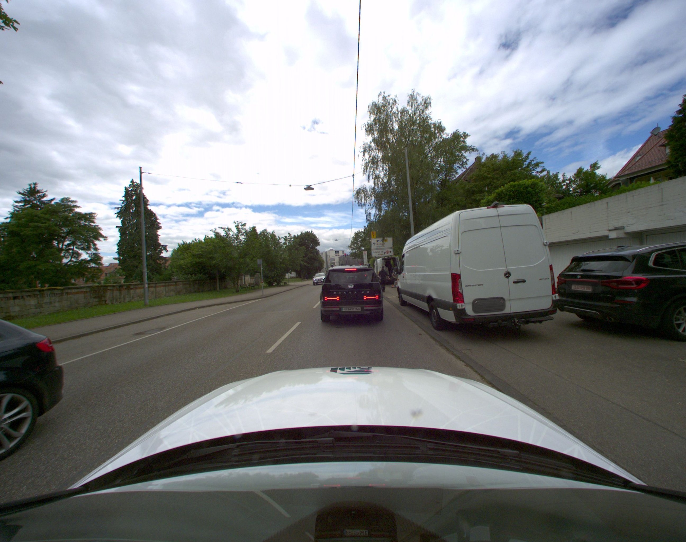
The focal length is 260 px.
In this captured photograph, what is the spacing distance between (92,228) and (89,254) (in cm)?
535

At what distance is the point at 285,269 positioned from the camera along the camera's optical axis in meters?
36.7

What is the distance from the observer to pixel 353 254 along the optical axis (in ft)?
214

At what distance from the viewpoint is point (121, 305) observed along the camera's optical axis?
628 inches

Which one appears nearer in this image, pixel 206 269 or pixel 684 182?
pixel 684 182

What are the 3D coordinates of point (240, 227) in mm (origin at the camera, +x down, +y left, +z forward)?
(-3655, 9626, 22930)

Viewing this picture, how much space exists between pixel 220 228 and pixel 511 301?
22.7m

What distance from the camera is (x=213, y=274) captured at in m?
30.3

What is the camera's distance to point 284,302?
13761 mm

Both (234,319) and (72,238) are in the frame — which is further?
(72,238)

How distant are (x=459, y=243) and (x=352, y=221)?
1976 centimetres

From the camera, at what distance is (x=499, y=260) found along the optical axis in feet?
16.0

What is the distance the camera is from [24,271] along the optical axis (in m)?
36.8

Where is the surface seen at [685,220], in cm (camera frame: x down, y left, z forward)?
(-134, -928, 706)

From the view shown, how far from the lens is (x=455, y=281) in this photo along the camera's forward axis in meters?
4.92

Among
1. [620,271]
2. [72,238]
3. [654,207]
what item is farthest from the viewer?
[72,238]

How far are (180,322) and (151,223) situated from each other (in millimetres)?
49026

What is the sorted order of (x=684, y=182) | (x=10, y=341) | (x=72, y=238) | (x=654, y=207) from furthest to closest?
(x=72, y=238)
(x=654, y=207)
(x=684, y=182)
(x=10, y=341)

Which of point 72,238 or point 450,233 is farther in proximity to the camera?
point 72,238

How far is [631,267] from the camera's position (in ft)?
14.8

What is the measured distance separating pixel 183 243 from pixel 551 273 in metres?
35.2

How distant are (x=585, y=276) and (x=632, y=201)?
6082 millimetres

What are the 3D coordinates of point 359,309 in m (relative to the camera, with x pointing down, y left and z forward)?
(1.09, -0.31, 7.12)
